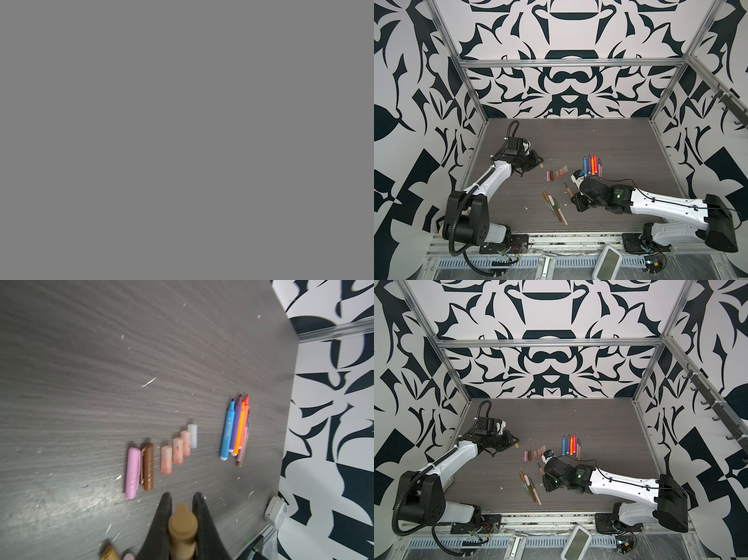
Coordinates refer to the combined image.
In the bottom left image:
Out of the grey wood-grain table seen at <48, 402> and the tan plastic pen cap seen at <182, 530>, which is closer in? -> tan plastic pen cap
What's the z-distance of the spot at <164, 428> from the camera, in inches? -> 9.0
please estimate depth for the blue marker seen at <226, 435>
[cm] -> 33.3
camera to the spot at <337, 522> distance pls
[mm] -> 610
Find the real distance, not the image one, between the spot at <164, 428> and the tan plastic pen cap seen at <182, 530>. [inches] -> 6.6
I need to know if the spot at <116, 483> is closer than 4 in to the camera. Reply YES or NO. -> NO
